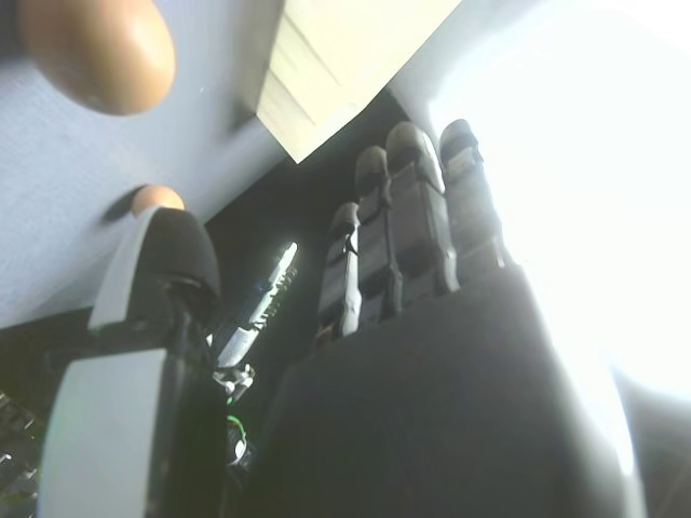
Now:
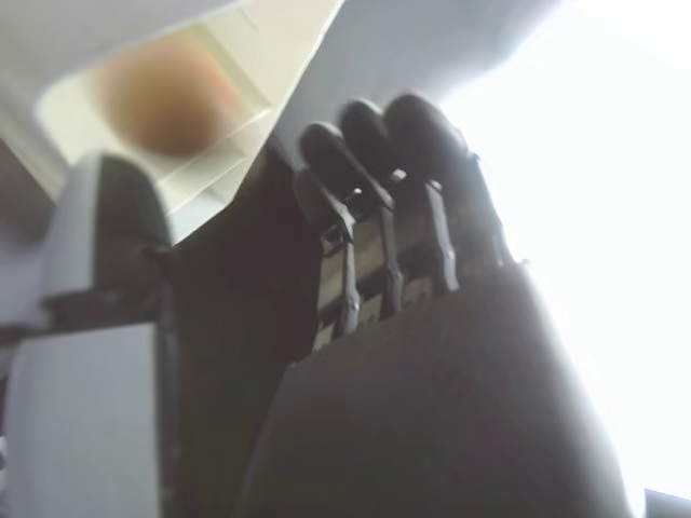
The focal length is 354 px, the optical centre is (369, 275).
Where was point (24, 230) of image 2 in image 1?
[237, 118]
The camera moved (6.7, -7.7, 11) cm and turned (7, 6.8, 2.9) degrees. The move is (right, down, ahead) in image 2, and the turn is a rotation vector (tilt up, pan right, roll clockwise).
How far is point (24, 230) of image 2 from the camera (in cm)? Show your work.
Same point in image 1: (237, 118)
Lens distortion: small
Without the rotation = (237, 118) rotated by (-7, -6.8, -2.9) degrees = (187, 168)
Shift in x = 187 - 24 = 163 px
Pixels from centre = 187 - 369 = -182 px
Depth = (focal length * move right - pixels from centre * move ahead) / shift = (354 * 6.7 - (-182) * 11) / 163 = (2371.8 - (-2002)) / 163 = 4373.8 / 163 = 26.8 cm
